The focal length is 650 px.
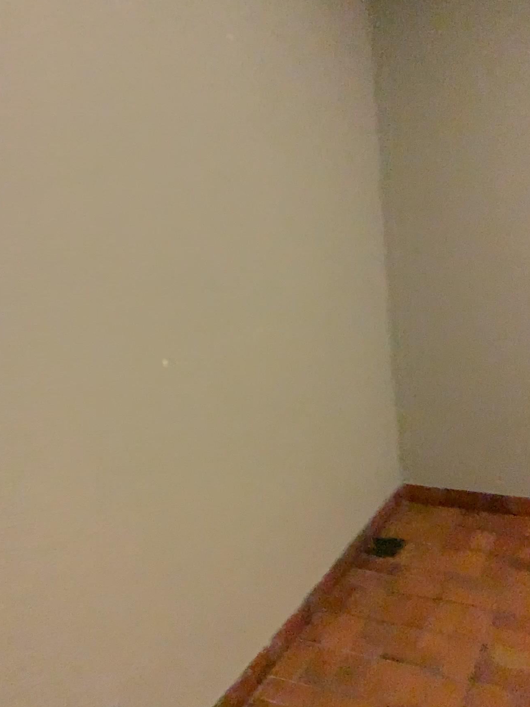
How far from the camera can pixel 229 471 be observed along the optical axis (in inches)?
80.0

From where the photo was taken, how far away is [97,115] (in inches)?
59.3

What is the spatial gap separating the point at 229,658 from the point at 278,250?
4.42 feet

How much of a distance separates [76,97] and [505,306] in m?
2.10

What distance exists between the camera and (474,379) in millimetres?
3029

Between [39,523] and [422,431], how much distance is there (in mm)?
2236

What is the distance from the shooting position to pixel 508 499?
122 inches

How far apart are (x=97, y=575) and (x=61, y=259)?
2.37 ft

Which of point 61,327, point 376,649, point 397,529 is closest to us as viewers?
point 61,327

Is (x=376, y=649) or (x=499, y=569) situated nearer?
(x=376, y=649)

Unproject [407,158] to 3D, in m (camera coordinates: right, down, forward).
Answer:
(0.65, -0.89, 2.97)

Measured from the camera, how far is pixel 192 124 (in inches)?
72.7

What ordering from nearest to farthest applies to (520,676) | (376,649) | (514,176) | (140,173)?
(140,173) → (520,676) → (376,649) → (514,176)

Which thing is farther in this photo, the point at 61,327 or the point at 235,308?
the point at 235,308

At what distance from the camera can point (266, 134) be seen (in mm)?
2244

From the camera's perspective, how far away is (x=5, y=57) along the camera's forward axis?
1.29 metres

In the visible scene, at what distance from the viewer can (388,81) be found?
294cm

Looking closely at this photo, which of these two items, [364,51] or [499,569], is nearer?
[499,569]

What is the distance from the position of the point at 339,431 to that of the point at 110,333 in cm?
150

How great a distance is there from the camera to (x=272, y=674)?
210 cm

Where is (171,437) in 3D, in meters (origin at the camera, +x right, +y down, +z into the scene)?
(-0.25, 0.23, 1.76)

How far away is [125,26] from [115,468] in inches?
42.4

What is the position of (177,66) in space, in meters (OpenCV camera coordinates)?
(-0.24, -0.79, 1.79)
